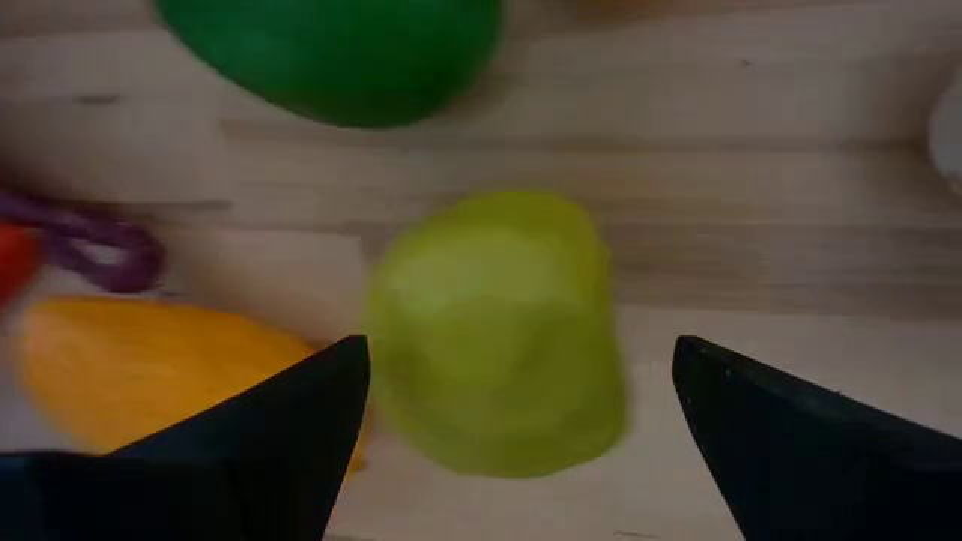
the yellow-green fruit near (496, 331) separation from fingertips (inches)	0.4
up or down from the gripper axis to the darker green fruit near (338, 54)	up
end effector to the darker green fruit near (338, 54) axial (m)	0.012
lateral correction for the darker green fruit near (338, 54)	left
